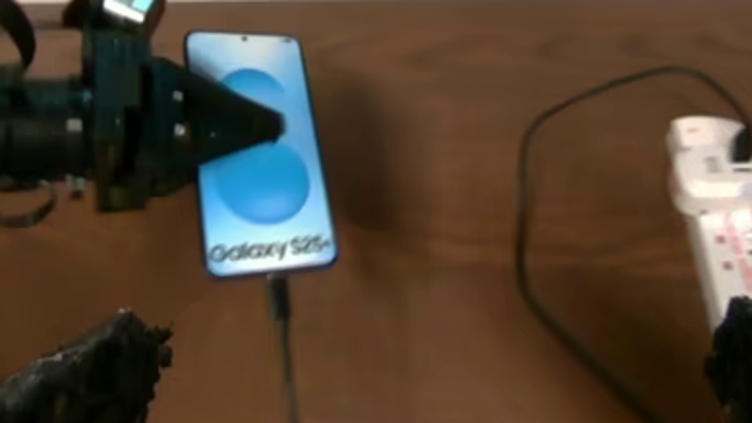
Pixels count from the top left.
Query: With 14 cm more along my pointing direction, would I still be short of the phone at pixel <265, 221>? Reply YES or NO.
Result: YES
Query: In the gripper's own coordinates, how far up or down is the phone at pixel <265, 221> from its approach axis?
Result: down by 11.3 cm
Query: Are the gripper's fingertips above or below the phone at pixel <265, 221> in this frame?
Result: below
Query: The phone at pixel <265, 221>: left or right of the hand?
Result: left
